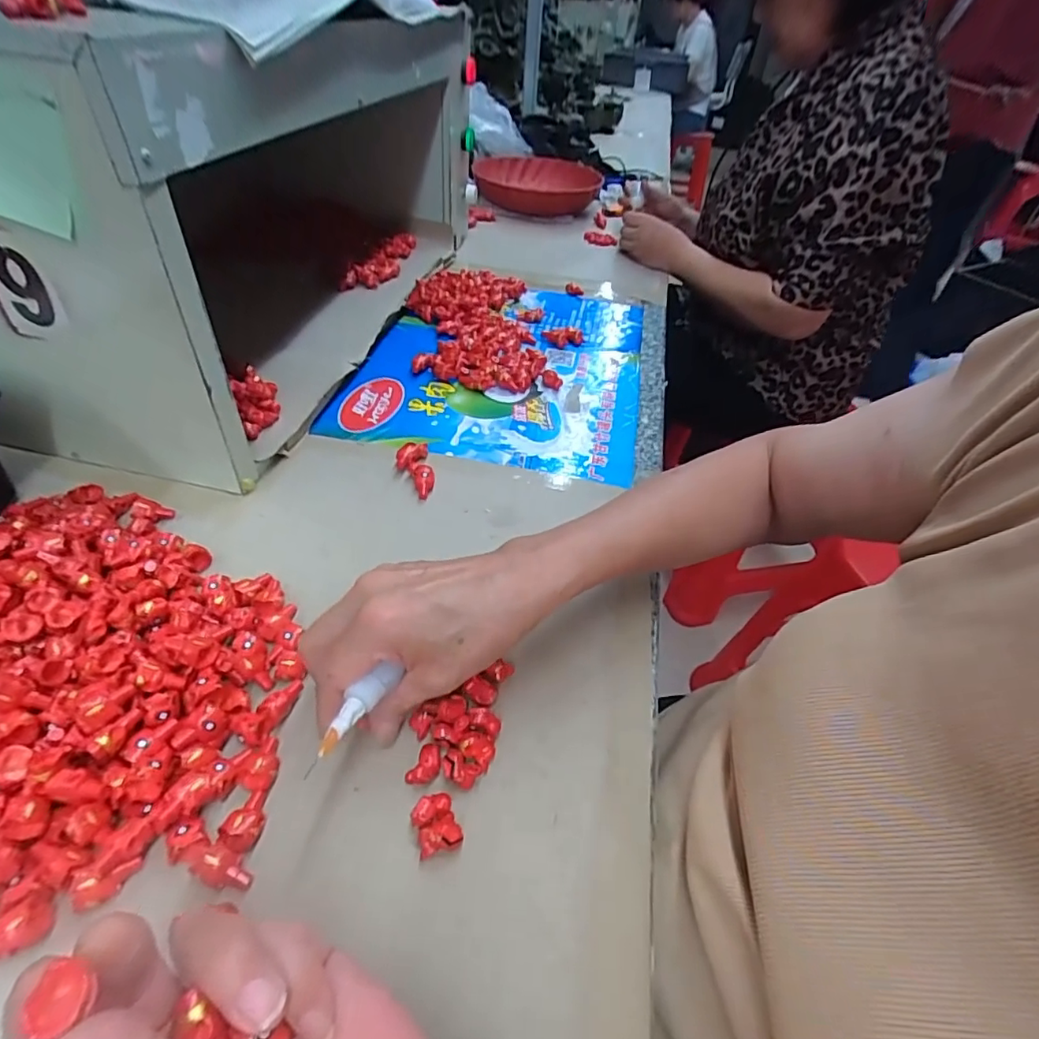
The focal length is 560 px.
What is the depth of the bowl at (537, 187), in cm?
105.9
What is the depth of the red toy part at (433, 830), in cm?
27.2
